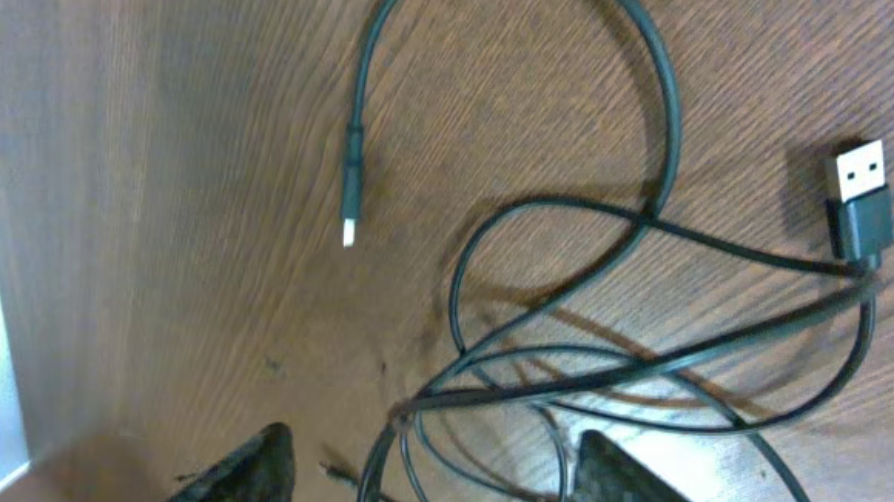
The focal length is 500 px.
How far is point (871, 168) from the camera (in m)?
0.130
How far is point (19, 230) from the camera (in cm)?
36.8
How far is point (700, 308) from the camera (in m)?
0.172
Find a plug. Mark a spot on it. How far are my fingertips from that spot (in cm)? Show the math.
Where the fingertips would meet: at (436, 451), depth ≈ 9.5 cm
Plug: at (859, 205), depth ≈ 13.0 cm
Forward = object depth - fingertip depth = 13.0 - 9.5 = 3.5 cm
Right of the fingertips ≈ 11.1 cm
Down from the fingertips ≈ -5.1 cm
Straight-line distance = √(forward² + right² + down²) = √(3.5² + 11.1² + (-5.1)²) = 12.7 cm
